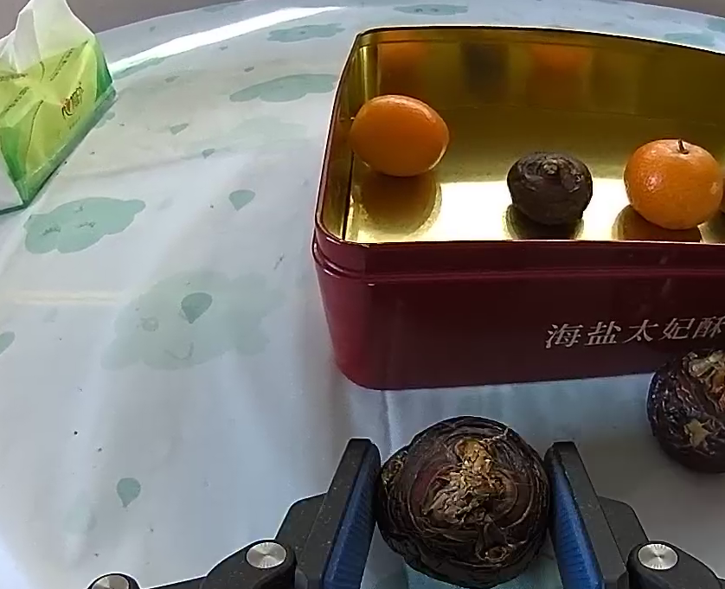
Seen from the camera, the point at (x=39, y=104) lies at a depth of 10.0 in.
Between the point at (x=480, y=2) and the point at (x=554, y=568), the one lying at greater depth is the point at (x=480, y=2).
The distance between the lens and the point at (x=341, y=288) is 5.0 in.
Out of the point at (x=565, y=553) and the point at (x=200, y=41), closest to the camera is the point at (x=565, y=553).
